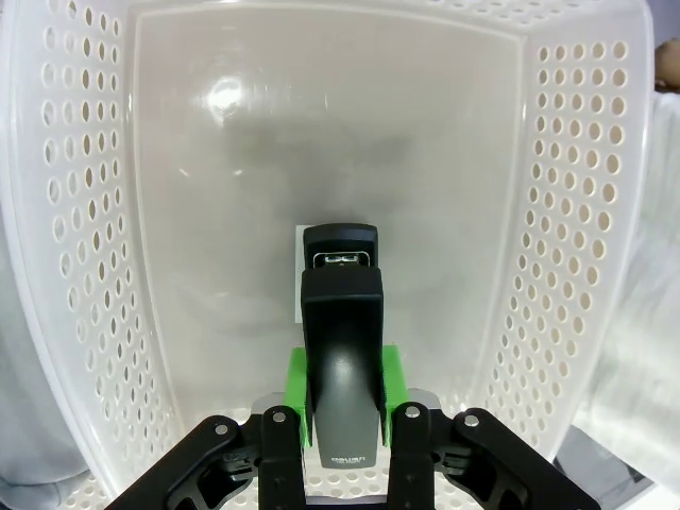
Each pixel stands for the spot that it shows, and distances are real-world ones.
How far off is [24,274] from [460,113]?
0.587 feet

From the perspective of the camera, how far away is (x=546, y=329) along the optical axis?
0.542ft

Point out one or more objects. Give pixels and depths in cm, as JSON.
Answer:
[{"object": "black stapler", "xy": [341, 352], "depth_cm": 11.9}]

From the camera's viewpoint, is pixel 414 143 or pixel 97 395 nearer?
pixel 97 395

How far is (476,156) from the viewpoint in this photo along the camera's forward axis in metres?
0.167

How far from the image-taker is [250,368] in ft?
0.608

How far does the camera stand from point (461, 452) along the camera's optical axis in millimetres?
90

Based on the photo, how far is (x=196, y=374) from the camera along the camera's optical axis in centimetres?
18.2

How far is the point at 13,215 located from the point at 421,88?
0.522 ft

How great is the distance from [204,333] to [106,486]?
8.7cm

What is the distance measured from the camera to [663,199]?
231mm

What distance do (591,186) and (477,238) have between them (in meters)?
0.063

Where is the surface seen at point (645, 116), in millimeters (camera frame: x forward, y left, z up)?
(102, -110, 53)

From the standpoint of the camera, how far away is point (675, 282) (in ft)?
0.740

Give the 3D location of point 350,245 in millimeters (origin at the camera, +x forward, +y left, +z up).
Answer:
(132, -2, 6)

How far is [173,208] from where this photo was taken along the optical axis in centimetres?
15.1

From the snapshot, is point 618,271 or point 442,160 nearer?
point 618,271

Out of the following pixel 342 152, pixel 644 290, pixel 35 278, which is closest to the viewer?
pixel 35 278
